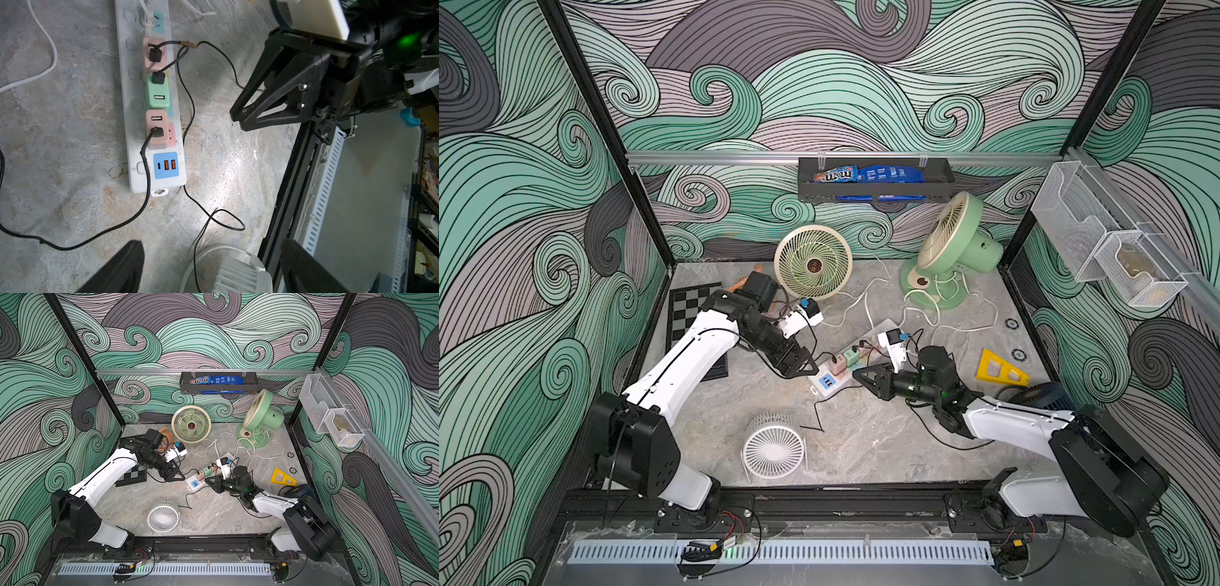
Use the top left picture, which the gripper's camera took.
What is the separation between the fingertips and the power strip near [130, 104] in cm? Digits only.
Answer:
20.8
